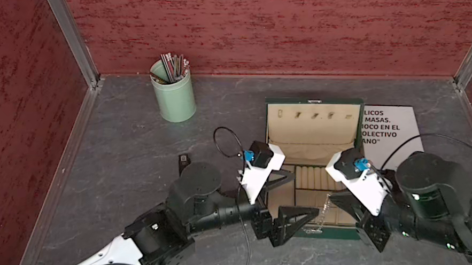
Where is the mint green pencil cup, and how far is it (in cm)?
(176, 100), 105.7 cm
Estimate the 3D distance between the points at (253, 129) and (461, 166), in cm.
72.1
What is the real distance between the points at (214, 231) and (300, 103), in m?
0.362
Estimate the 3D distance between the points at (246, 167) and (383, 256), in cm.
49.4
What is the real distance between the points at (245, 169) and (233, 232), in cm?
38.4
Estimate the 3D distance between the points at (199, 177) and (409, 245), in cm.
59.7
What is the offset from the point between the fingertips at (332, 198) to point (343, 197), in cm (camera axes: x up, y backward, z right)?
1.0, 4.2, 0.9
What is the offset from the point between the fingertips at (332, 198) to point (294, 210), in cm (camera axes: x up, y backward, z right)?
-1.0, 3.6, -6.5
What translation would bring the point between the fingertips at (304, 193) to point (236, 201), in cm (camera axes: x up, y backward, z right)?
-1.1, 1.1, -11.6
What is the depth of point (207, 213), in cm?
56.0
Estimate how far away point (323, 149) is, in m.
0.964
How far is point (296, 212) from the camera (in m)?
0.583
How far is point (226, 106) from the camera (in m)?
1.172
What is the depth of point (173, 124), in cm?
111.7
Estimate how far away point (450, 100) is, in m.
1.189
